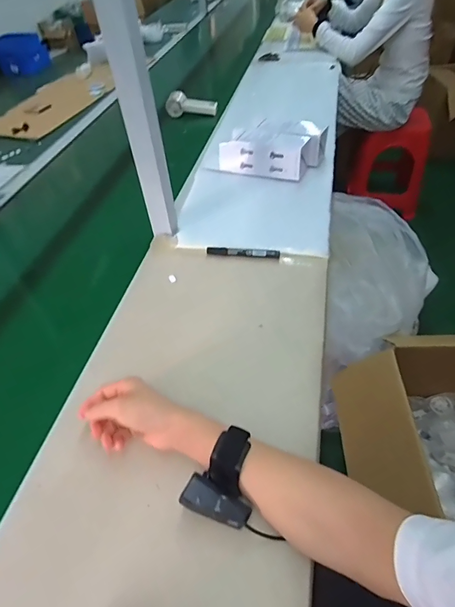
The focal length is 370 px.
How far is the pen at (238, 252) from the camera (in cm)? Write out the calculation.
Edges: (206, 251), (280, 255)
Real size across the line of sight ≈ 13.4 cm
Size in the image = √((280 − 206)² + (255 − 251)²) = 74 px
Distance from the camera = focal length × real size / size in the image = 370 × 13.4 / 74 = 67.0 cm
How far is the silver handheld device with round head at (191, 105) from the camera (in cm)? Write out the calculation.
Edges: (165, 104), (217, 104)
Real size across the line of sight ≈ 16.0 cm
Size in the image = 217 − 165 = 52 px
Distance from the camera = focal length × real size / size in the image = 370 × 16.0 / 52 = 113.8 cm
